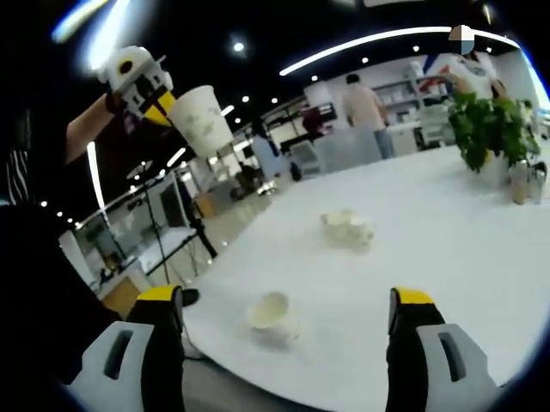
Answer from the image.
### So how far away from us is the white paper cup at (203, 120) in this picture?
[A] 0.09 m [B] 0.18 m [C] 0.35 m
[B] 0.18 m

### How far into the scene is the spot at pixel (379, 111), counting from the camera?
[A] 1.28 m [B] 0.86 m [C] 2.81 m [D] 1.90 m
[D] 1.90 m

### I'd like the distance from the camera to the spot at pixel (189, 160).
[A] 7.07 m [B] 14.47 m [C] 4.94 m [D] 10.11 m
[C] 4.94 m

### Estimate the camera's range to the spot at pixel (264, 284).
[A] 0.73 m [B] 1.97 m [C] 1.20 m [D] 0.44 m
[D] 0.44 m

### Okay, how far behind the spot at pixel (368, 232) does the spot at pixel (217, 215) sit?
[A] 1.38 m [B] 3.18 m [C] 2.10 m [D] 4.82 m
[D] 4.82 m

